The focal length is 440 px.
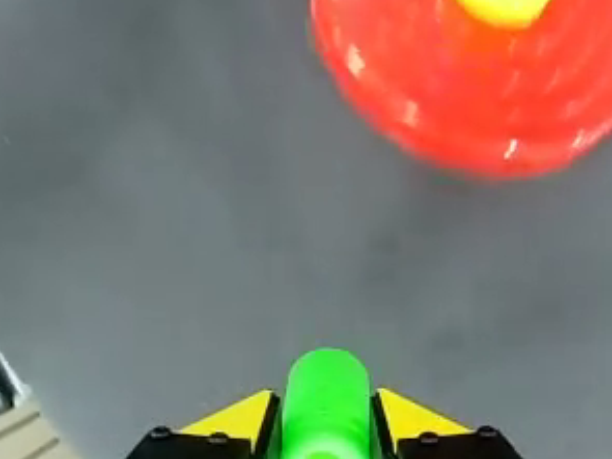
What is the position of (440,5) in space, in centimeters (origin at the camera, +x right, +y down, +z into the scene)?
(5.6, -9.7, 16.4)

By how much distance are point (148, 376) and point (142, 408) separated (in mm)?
19

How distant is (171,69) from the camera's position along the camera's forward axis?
0.668ft

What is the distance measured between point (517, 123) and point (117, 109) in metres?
0.191

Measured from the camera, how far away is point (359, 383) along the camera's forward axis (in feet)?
0.386

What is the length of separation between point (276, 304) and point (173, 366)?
0.063 metres

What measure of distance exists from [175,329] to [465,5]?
0.654 feet

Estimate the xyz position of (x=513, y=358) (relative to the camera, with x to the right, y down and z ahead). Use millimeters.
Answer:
(96, 60, 182)

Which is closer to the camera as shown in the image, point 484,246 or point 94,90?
point 484,246

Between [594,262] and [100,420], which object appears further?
[100,420]

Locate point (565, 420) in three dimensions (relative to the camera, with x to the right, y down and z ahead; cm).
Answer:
(12.8, 9.6, 17.7)

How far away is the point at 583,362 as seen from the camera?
177 millimetres

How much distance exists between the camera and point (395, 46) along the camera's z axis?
0.168 m

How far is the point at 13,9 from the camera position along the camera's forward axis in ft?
0.726

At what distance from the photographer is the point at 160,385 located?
20.4cm

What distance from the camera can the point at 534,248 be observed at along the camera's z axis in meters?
0.181

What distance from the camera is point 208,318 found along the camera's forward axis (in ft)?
0.658

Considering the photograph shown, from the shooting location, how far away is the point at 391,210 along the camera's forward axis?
0.190 m

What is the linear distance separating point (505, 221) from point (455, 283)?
36 mm

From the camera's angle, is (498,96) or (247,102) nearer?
(498,96)

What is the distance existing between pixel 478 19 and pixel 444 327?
0.449 feet
